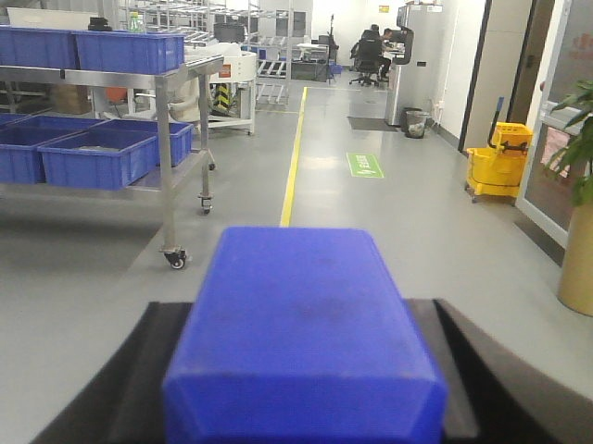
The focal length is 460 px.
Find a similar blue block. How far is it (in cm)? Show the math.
Pixel: (301, 347)
Opposite edges: (182, 335), (420, 335)
Span in pixels = 420 − 182 = 238 px
Physical span ≈ 4.0 cm
Distance from the camera = focal length × physical span / span in pixels = 460 × 4.0 / 238 = 7.7 cm
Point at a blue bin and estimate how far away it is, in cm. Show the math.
Pixel: (25, 46)
Opposite edges: (37, 66), (39, 29)
Span in pixels = √((39 − 37)² + (66 − 29)²) = 37 px
Physical span ≈ 14.4 cm
Distance from the camera = focal length × physical span / span in pixels = 460 × 14.4 / 37 = 179.0 cm
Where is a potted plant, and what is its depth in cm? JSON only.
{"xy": [575, 290], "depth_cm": 196.7}
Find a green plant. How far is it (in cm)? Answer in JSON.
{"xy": [577, 153], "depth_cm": 191.6}
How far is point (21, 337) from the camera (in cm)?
163.1
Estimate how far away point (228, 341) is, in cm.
7.5
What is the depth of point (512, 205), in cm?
311.3
